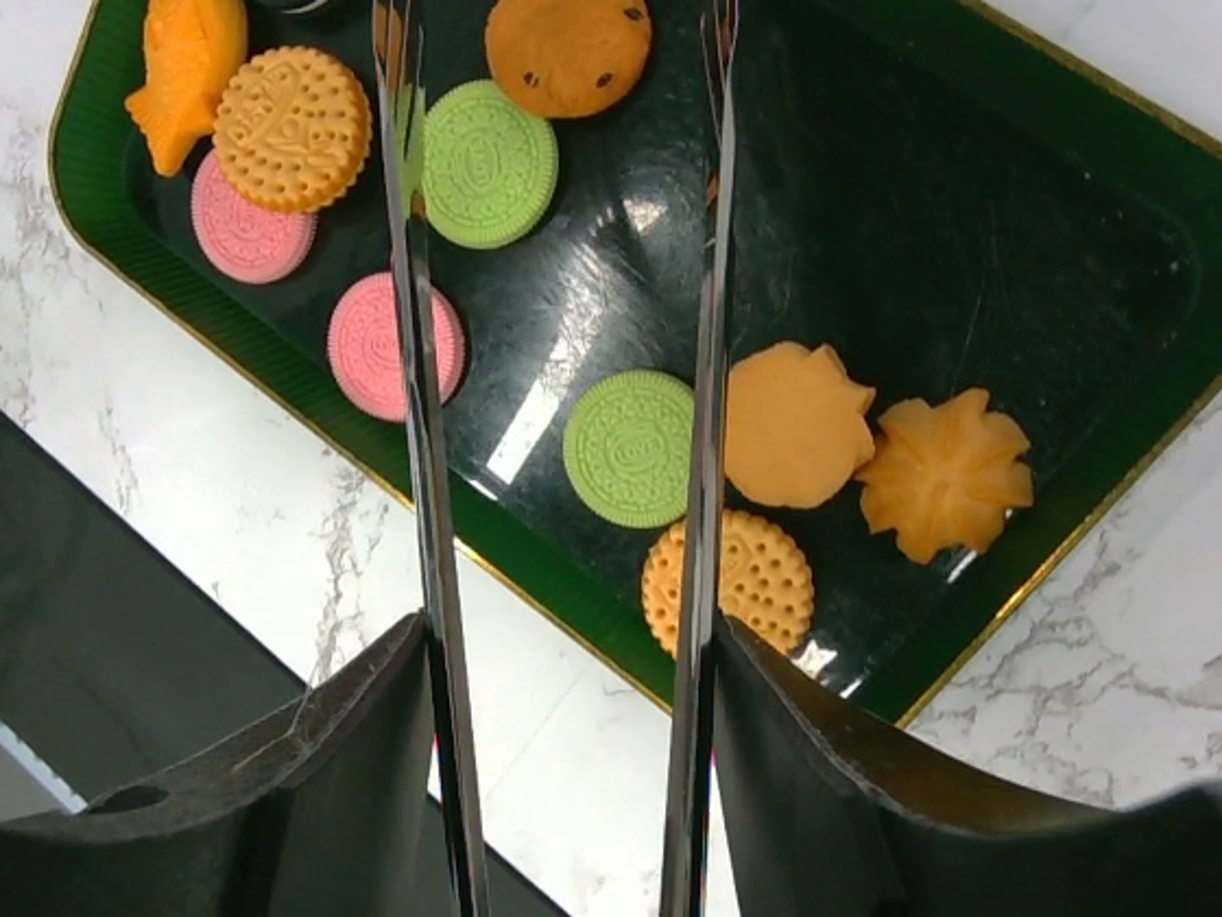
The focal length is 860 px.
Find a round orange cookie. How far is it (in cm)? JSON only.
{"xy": [568, 46], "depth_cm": 22.2}
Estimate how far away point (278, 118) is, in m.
0.248
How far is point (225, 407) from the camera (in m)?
0.297
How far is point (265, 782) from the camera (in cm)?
7.9
